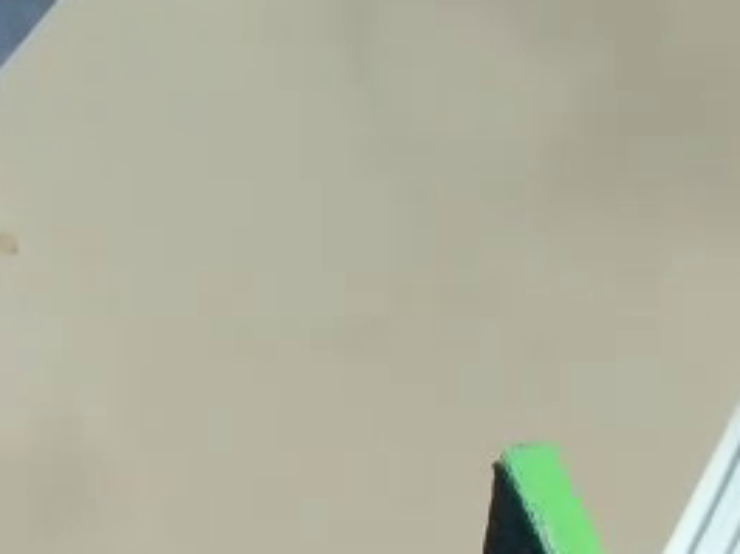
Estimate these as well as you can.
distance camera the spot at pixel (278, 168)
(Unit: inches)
Roughly 28.6 inches from the viewpoint.
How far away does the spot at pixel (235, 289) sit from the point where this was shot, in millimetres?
Looks like 696 millimetres.
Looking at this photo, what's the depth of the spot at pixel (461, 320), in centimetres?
Maybe 69.1 centimetres.
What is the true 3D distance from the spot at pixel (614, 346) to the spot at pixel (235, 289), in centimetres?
Roughly 26.1 centimetres.
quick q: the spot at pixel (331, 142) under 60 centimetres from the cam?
No.
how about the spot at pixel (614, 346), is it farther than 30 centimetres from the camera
Yes.
